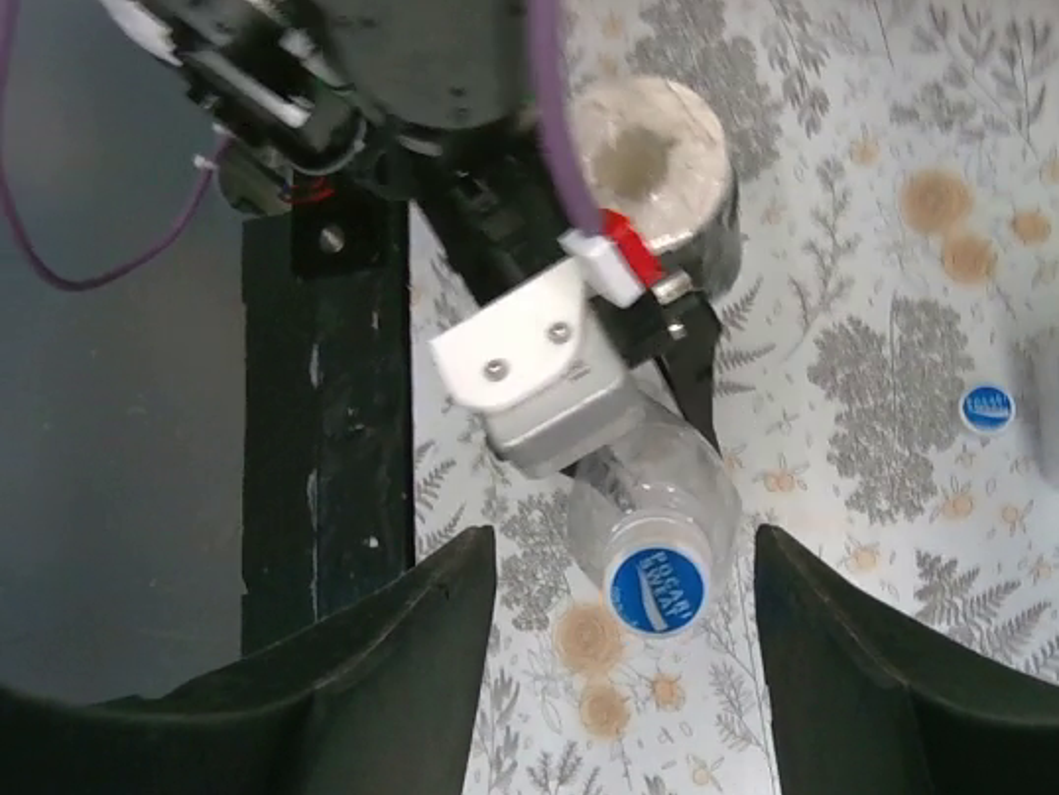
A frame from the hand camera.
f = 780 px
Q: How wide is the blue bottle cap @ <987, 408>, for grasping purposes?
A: Approximately 0.026 m
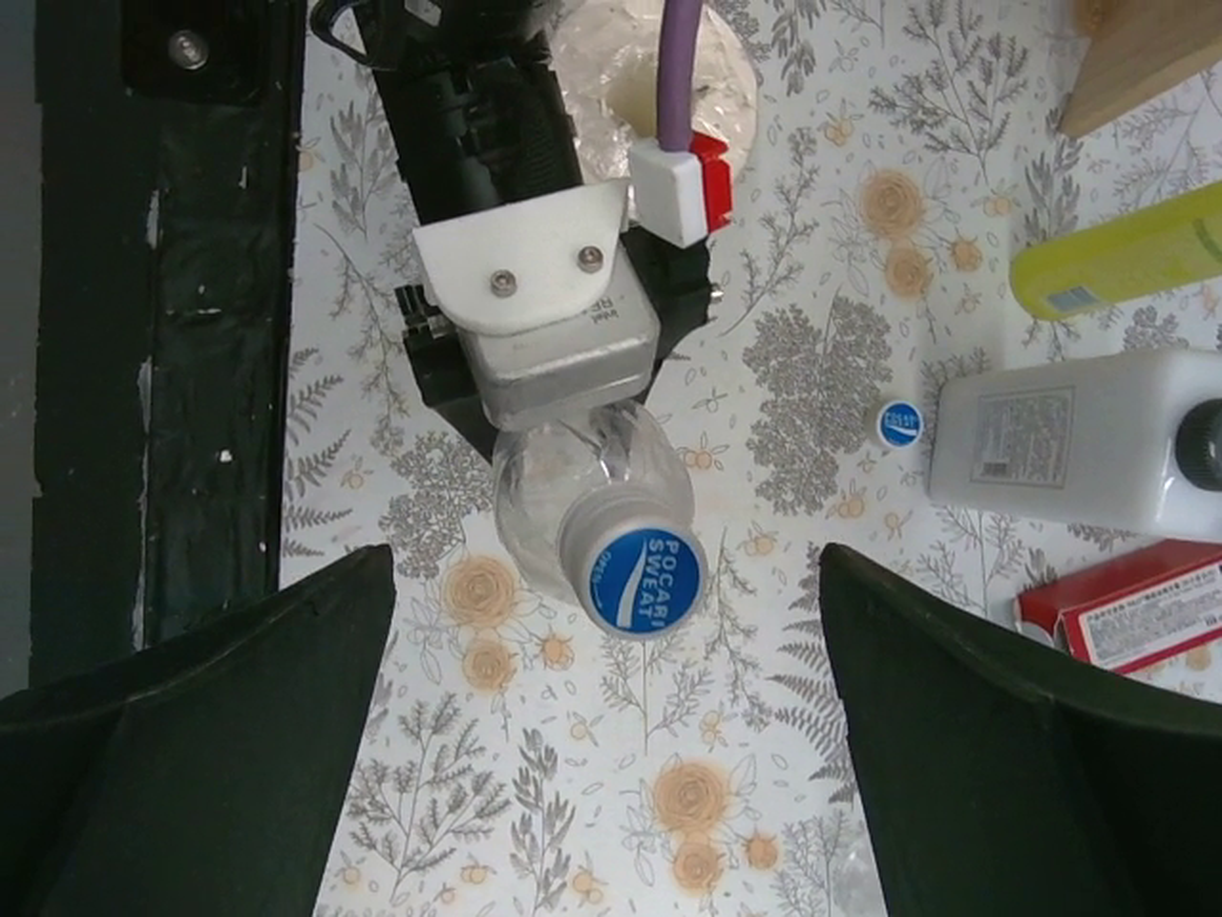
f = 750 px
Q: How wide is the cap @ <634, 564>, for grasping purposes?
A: Approximately 0.028 m
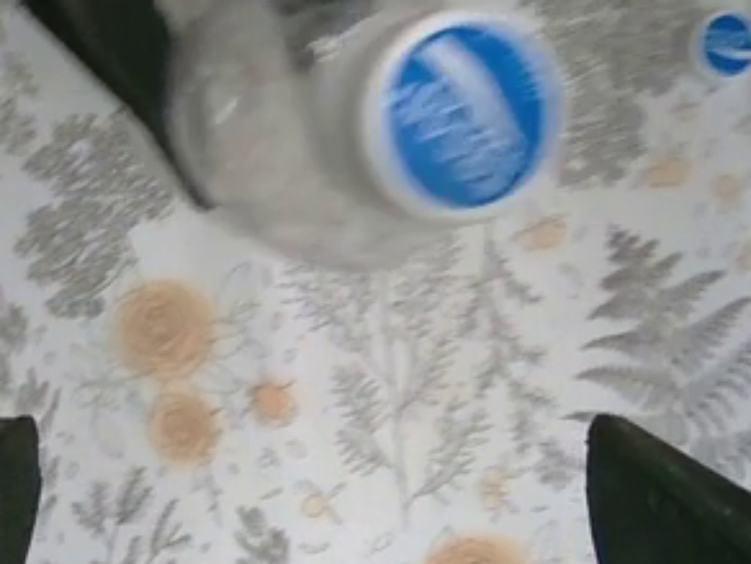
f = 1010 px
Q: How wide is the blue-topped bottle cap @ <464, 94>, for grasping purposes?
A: Approximately 0.027 m
